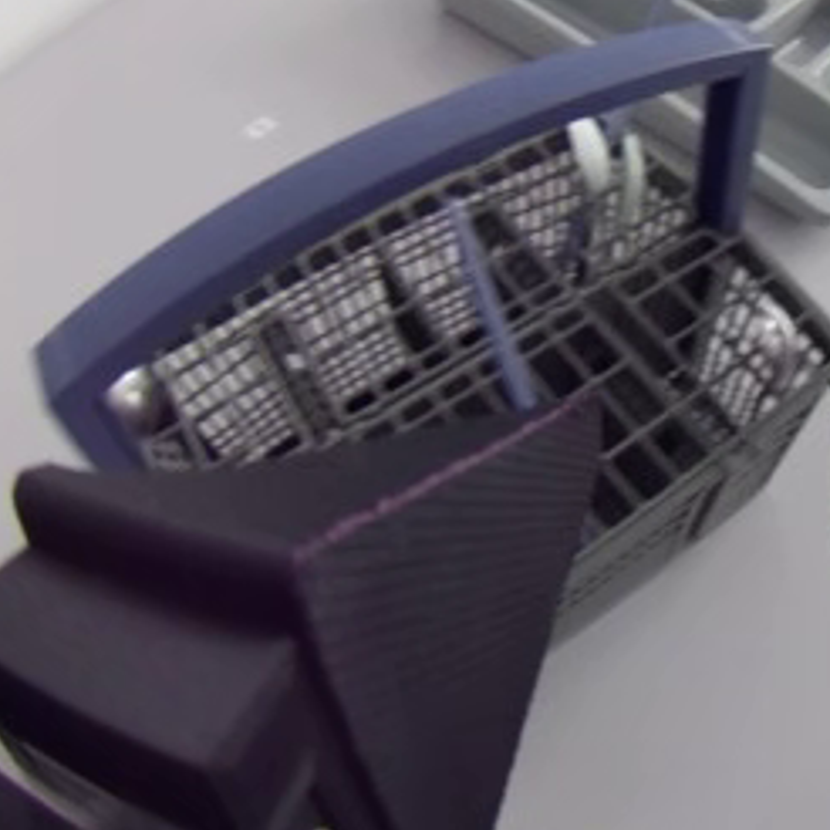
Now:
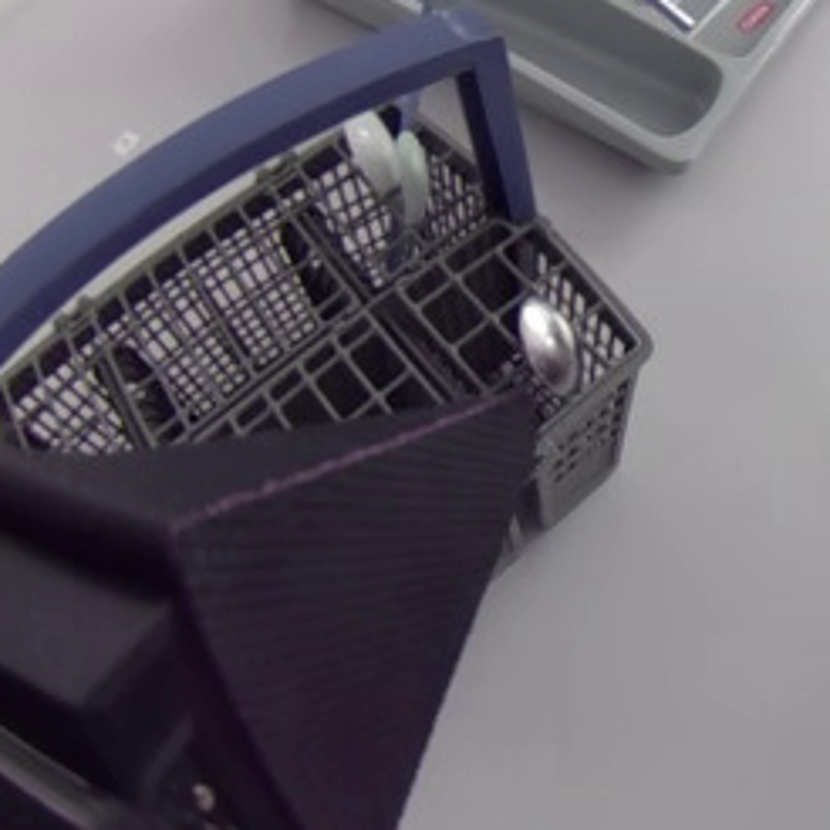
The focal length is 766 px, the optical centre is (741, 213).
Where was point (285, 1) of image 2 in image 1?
[431, 16]
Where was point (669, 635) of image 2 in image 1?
[795, 663]
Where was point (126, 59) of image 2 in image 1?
[263, 47]
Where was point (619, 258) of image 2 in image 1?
hidden
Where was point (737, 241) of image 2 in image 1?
out of view
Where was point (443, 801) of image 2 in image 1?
[544, 814]
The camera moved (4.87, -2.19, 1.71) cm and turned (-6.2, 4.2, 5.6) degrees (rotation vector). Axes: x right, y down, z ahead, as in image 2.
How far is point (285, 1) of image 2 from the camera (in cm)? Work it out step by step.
In image 1: (431, 16)
Lens distortion: too large to triangulate
Estimated depth ≈ 46.7 cm
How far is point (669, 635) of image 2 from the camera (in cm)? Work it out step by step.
In image 1: (795, 663)
Lens distortion: too large to triangulate
Estimated depth ≈ 28.9 cm
